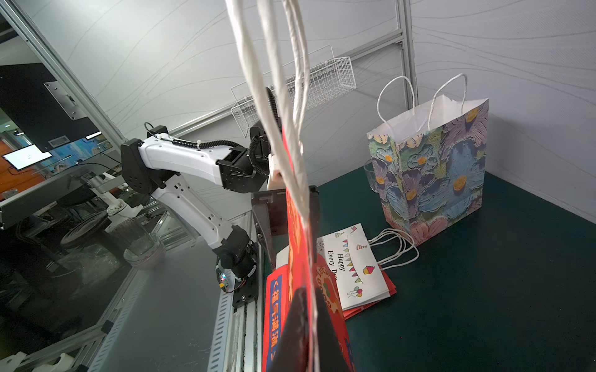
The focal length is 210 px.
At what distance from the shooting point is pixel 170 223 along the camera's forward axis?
3.391ft

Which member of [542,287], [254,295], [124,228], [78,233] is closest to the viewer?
[542,287]

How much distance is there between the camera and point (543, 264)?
40.8cm

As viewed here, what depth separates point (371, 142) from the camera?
0.478m

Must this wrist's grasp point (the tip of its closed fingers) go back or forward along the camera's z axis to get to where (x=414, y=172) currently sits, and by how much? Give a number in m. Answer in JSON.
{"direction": "forward", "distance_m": 0.333}

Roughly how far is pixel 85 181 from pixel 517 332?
1295 millimetres

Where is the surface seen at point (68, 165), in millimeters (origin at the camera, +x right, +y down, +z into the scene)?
(-833, -52, 733)

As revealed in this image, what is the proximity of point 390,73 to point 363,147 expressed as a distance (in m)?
0.271

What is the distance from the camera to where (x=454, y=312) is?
39.4 centimetres

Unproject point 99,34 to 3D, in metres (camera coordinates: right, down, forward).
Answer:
(-0.576, -0.382, 0.583)

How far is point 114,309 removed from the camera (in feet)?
2.302

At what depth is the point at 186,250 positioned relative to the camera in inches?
32.58

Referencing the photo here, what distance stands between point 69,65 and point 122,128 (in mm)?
186

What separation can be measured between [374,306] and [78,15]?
3.330 feet

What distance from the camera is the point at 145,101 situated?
2.200ft

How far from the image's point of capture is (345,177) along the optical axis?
0.874 metres

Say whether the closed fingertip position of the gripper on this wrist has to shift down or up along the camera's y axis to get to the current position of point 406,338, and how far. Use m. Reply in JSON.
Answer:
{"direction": "down", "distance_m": 0.222}

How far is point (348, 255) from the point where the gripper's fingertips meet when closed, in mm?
473

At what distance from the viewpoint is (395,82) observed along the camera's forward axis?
803mm

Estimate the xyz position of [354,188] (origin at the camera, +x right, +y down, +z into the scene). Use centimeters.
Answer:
(18.5, 2.7, 79.6)

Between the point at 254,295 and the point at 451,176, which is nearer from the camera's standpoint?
the point at 451,176

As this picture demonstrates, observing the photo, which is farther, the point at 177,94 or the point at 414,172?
the point at 177,94

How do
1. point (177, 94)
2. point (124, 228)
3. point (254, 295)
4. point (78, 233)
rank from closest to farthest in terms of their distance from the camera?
point (254, 295) < point (177, 94) < point (124, 228) < point (78, 233)

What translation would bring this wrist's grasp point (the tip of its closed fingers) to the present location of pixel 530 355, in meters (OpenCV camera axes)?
(0.343, 0.200, 0.225)

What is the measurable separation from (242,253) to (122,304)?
0.499 meters

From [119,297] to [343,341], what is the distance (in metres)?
0.965

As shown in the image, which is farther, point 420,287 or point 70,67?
point 70,67
